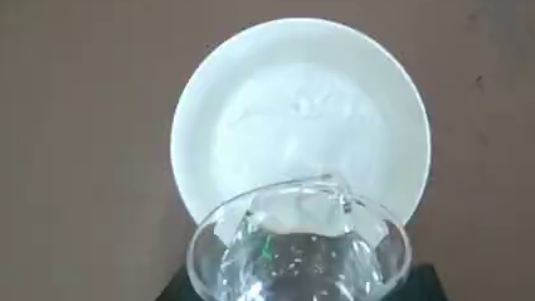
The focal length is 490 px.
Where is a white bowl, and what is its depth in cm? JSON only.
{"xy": [293, 98], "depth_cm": 26.6}
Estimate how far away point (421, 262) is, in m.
0.268
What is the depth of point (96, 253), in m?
0.247
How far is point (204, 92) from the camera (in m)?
0.232
